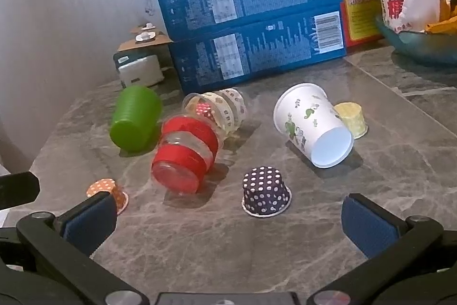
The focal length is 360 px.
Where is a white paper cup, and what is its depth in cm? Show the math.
Position in the image: (306, 116)
Endpoints: (287, 90), (336, 164)
Size in pixels = sqrt((336 - 287)^2 + (164 - 90)^2) = 89 px
Real size: about 9.7 cm
Distance = focal length * real size / size in pixels = 360 * 9.7 / 89 = 39.2 cm
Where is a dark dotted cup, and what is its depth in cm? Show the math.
Position in the image: (267, 196)
Endpoints: (266, 166), (266, 217)
Size in pixels = 217 - 166 = 51 px
Real size: about 4.9 cm
Distance = focal length * real size / size in pixels = 360 * 4.9 / 51 = 34.6 cm
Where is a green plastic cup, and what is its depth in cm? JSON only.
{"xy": [137, 106], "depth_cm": 49.1}
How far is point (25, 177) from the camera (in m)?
0.18
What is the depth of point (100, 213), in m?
0.11
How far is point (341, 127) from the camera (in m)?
0.34
